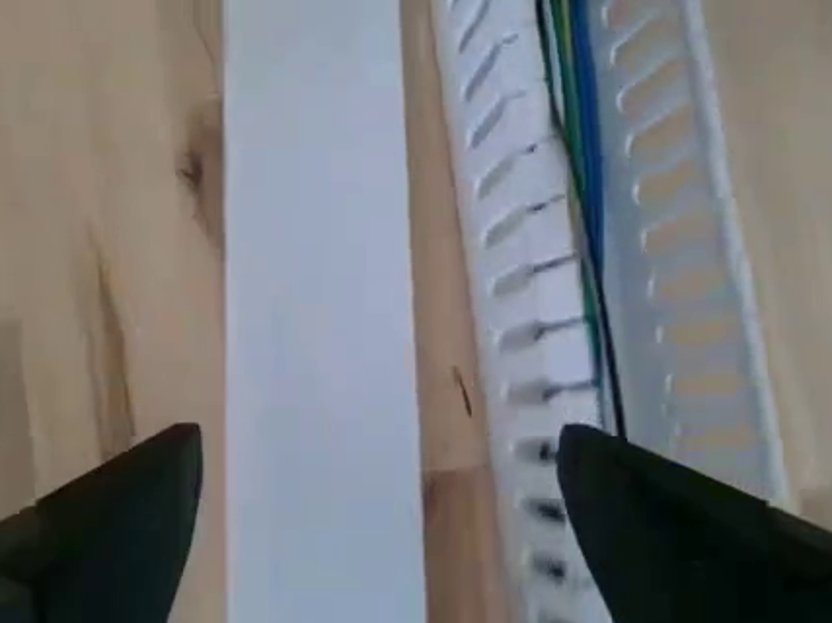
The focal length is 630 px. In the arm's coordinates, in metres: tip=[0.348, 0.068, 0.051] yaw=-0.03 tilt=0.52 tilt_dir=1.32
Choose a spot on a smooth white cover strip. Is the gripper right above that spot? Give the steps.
Smooth white cover strip: at (324, 487)
Spot straight below the gripper: (340, 454)
Gap right in the image: about -0.004 m
Gap up in the image: about -0.009 m
Image right, in the arm's axes = (cos(yaw), sin(yaw)) = (cos(-0.03), sin(-0.03)) = (1.000, -0.030)
Image up, in the arm's axes = (-sin(yaw), cos(yaw)) = (0.030, 1.000)
Move = gap right * image right + gap up * image up = -0.004 * (1.000, -0.030) + (-0.009) * (0.030, 1.000) = (-0.004, -0.009) m
Goal = tip + move = (0.348, 0.068) + (-0.004, -0.009) = (0.344, 0.059) m
Distance to move = sqrt((-0.004)^2 + (-0.009)^2) = 0.010 m
Lined up (within 0.02 m)? 0.010 < 0.02, so yes
